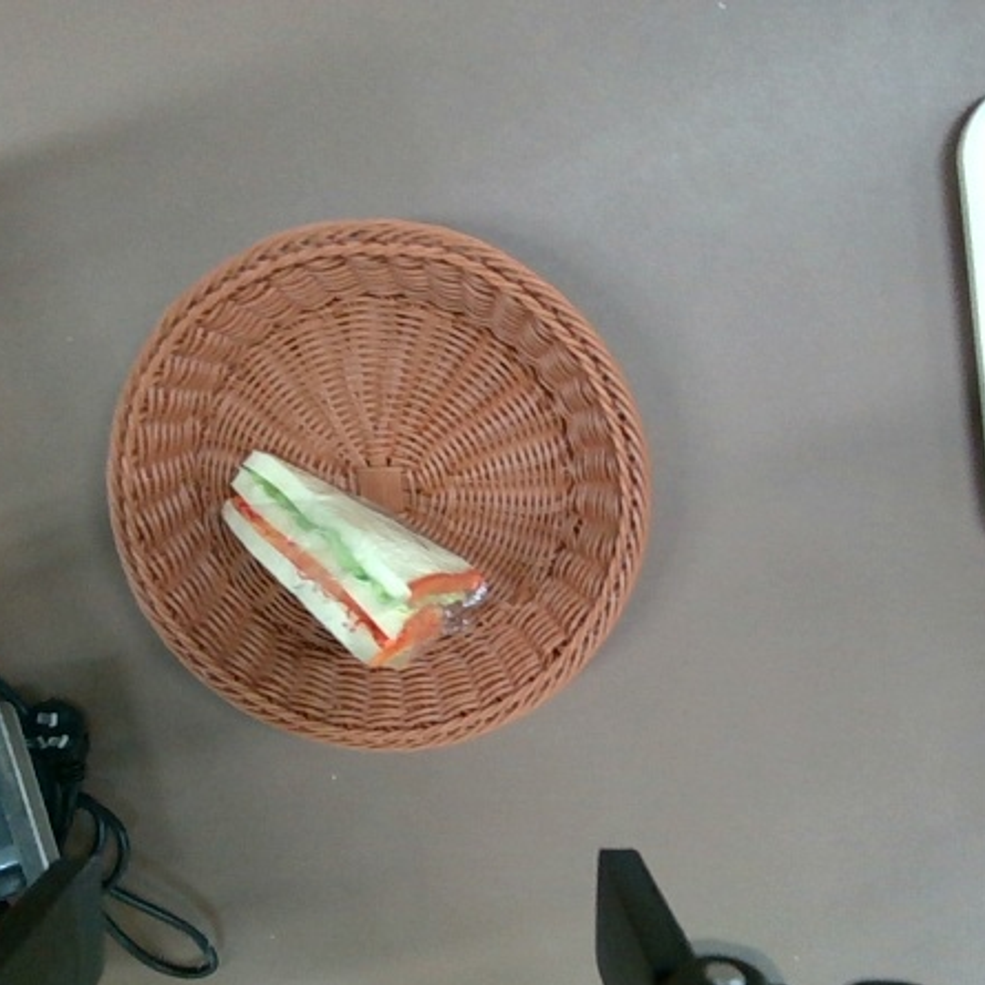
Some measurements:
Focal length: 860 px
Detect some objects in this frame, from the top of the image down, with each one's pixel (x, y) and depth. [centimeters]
1. brown wicker basket: [426, 372], 48.2 cm
2. wrapped sandwich: [379, 587], 41.4 cm

